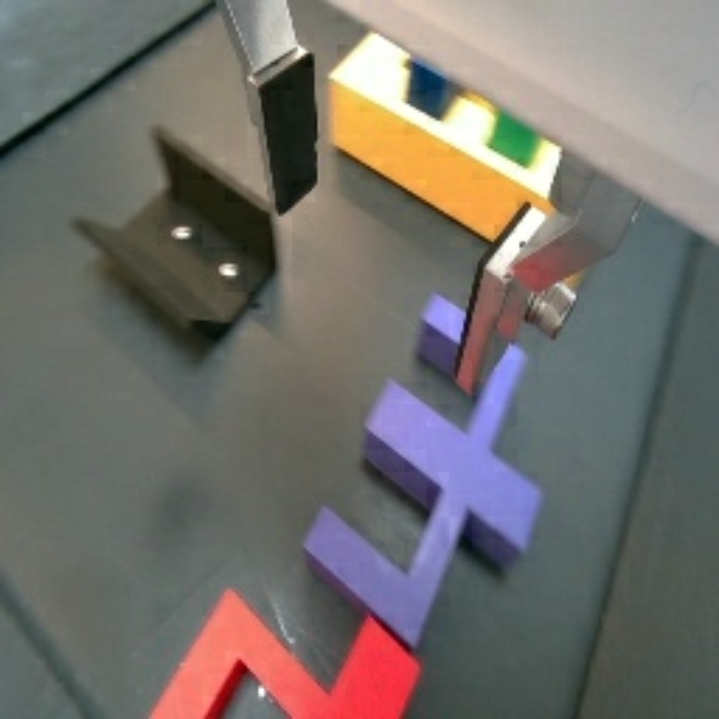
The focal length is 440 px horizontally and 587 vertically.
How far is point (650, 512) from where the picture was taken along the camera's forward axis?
0.258 m

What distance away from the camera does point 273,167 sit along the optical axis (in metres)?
0.160

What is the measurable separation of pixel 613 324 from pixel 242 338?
0.283 metres

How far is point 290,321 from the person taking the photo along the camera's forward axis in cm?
32.9

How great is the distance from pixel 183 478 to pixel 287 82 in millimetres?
198

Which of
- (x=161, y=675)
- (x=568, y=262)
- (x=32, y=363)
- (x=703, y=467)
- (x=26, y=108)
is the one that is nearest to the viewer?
(x=568, y=262)

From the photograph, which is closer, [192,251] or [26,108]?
[192,251]

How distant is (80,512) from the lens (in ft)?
0.864

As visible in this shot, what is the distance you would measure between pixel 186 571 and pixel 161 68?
39.9cm

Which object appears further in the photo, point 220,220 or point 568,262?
point 220,220

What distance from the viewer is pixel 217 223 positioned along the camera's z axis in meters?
0.351

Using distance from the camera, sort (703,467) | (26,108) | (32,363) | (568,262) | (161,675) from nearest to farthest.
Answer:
(568,262)
(161,675)
(703,467)
(32,363)
(26,108)

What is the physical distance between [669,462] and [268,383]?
260 millimetres

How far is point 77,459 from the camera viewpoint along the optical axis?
0.278m

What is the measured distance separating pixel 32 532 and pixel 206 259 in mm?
177

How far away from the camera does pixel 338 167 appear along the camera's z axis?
40.3cm

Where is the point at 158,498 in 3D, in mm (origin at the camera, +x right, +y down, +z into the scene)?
(-119, 65, 269)

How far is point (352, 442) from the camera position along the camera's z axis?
11.38 inches

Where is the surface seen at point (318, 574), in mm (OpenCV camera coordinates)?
(-19, 92, 249)

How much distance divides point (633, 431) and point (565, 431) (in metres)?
0.048

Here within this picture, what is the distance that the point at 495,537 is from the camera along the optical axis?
244 millimetres

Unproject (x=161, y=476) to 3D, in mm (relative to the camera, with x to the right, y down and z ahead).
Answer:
(-120, 55, 275)

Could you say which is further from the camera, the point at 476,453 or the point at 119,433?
the point at 119,433
